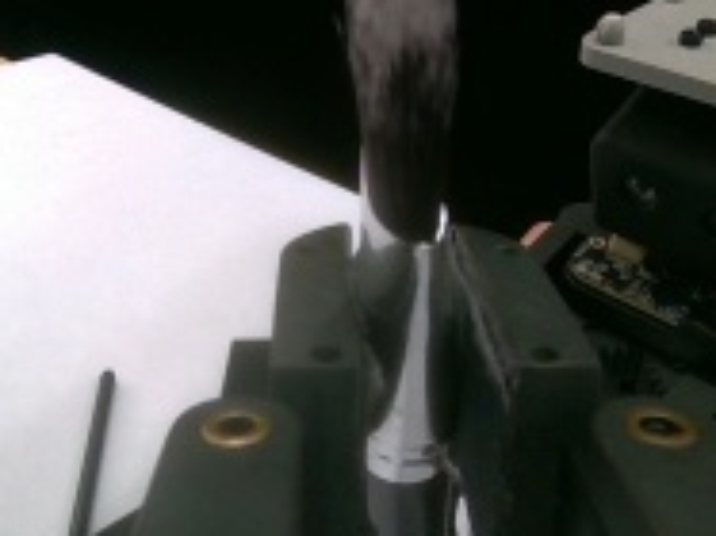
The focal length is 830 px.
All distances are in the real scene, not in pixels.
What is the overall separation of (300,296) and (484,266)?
2.1 centimetres

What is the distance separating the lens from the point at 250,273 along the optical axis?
42.3 cm

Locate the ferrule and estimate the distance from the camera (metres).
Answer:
(400,361), 0.089 metres

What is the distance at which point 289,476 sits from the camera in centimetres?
6.4

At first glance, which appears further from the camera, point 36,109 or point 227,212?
point 36,109

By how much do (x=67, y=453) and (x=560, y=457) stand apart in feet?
0.813

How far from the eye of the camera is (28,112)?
1.634 feet

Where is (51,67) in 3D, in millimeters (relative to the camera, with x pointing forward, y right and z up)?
(569, -215, 141)

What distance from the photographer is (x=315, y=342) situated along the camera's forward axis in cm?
8.0

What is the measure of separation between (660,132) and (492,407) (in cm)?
11.0

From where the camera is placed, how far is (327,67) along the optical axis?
1.060m

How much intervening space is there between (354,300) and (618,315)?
0.114 metres

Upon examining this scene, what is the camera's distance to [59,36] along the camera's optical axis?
1.266m

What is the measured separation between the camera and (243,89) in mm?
1135

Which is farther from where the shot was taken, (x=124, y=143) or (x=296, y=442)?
(x=124, y=143)

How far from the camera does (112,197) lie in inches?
17.48

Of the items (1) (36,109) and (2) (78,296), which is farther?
(1) (36,109)

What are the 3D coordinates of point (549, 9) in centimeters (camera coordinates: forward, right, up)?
(91.8, 21.0, 28.6)
